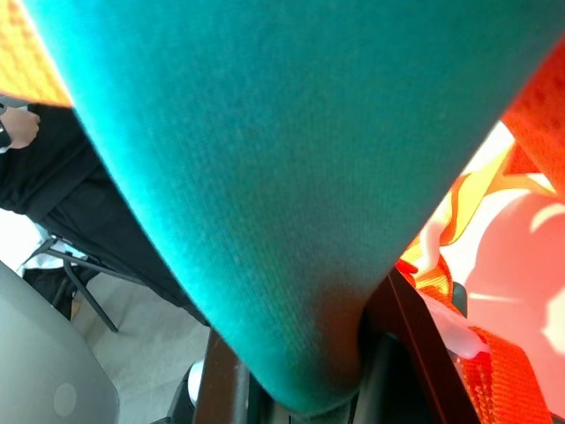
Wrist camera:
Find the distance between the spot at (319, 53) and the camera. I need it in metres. 0.042 m
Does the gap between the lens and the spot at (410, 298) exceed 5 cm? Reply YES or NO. YES
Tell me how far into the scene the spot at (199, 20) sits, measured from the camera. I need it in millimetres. 39 mm
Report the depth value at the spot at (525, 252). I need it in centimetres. 19.5 cm
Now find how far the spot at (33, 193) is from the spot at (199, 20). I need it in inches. 36.3 in
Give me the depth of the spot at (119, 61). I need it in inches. 1.6 in
